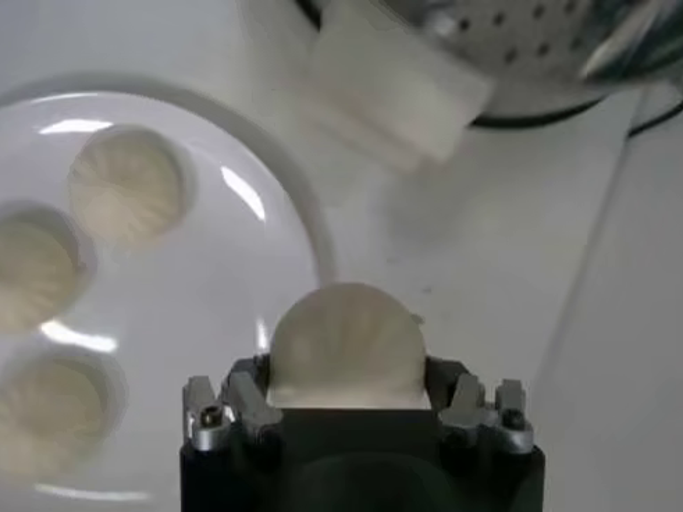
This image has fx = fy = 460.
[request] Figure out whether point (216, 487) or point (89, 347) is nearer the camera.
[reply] Point (216, 487).
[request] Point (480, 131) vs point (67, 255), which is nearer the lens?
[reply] Point (67, 255).
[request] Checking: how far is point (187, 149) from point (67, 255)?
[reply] Approximately 12.9 centimetres.
